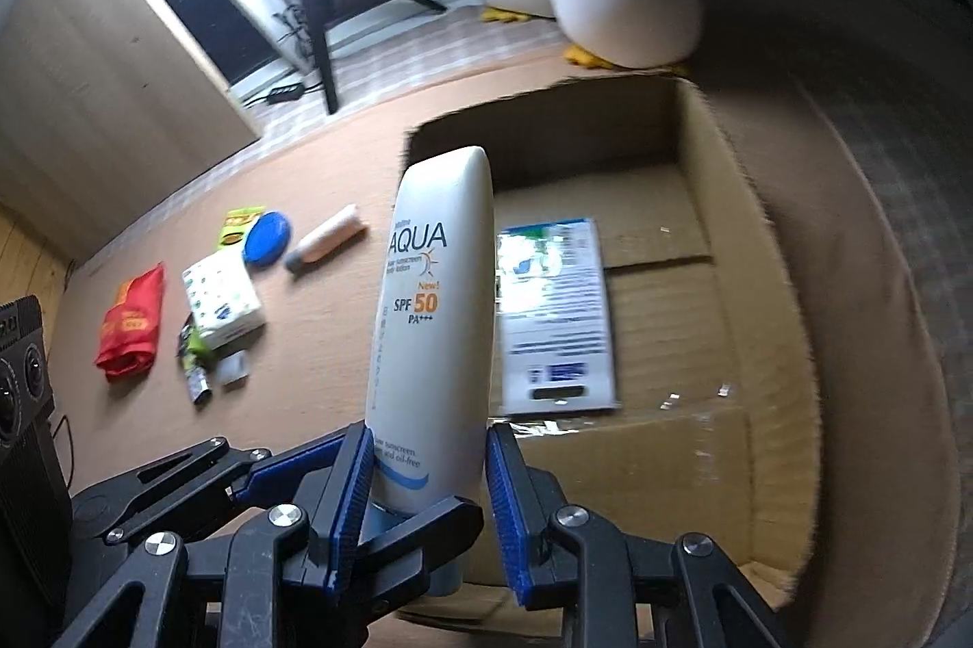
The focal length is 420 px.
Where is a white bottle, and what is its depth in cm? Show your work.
Position in the image: (426, 409)
Edges: (375, 327), (492, 335)
Size in pixels = sqrt((492 - 375)^2 + (335 - 327)^2) = 117 px
Real size ≈ 3.3 cm
Distance from the camera = focal length * real size / size in pixels = 420 * 3.3 / 117 = 11.8 cm
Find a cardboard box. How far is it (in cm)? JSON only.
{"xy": [712, 443], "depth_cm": 16.0}
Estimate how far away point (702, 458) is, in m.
0.16
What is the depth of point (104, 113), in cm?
38.8
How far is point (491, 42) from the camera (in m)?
0.34
